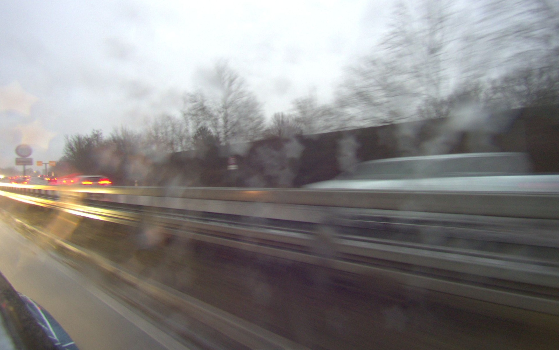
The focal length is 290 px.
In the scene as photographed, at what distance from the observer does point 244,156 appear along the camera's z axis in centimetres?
3327

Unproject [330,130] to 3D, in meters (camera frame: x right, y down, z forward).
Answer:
(4.75, -3.63, 24.84)

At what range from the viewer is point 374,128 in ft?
80.5

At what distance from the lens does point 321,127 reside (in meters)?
26.9

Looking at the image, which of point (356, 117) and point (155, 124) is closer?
point (356, 117)

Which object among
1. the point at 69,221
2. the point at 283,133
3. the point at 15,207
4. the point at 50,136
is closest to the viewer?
the point at 69,221

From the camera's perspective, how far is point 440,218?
2673 mm

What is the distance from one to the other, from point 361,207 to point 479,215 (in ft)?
3.40

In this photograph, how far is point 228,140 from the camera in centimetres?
3409

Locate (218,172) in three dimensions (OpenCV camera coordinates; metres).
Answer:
(-6.56, -0.14, 33.48)

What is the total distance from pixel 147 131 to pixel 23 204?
104ft

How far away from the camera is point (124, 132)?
59.0 m

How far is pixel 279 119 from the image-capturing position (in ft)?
98.4

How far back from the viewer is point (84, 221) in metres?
9.29

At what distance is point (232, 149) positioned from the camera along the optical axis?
34.1m

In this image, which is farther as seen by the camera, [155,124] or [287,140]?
[155,124]

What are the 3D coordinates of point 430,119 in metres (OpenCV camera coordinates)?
(11.63, -3.96, 21.73)

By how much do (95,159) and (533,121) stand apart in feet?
224

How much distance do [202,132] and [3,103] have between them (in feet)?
63.7

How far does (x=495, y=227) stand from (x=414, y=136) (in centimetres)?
1855

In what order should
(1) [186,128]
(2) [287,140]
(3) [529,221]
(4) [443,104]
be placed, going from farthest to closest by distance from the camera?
(1) [186,128]
(2) [287,140]
(4) [443,104]
(3) [529,221]

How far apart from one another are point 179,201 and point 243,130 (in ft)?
81.5

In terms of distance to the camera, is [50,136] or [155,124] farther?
[155,124]
